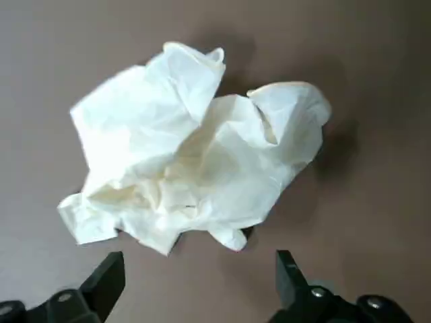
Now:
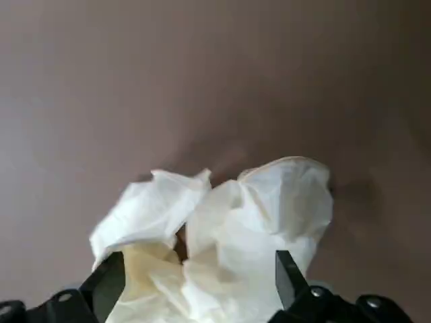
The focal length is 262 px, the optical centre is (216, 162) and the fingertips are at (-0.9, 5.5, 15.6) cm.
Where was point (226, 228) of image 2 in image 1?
[219, 137]
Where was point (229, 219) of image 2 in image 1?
[225, 128]
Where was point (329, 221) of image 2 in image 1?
[311, 159]
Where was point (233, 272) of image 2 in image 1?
[214, 176]
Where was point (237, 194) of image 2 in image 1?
[241, 108]
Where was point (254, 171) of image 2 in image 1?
[272, 85]
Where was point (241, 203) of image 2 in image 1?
[243, 117]
